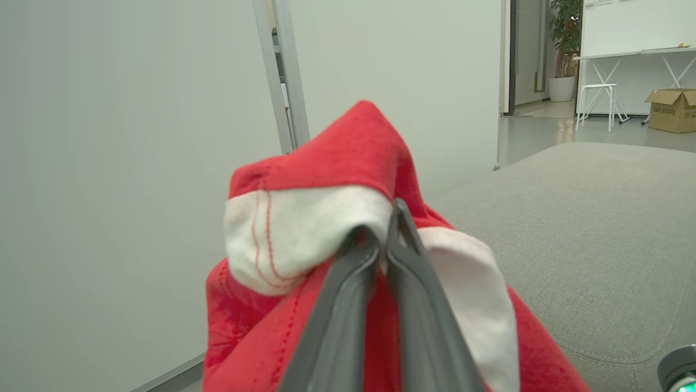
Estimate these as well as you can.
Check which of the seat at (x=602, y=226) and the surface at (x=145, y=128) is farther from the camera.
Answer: the surface at (x=145, y=128)
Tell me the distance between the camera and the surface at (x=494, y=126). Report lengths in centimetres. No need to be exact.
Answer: around 131 cm
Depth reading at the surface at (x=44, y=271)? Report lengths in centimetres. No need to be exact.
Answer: around 58 cm
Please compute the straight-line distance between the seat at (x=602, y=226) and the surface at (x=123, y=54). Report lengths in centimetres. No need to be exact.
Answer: around 92 cm
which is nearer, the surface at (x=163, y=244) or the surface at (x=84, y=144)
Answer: the surface at (x=84, y=144)
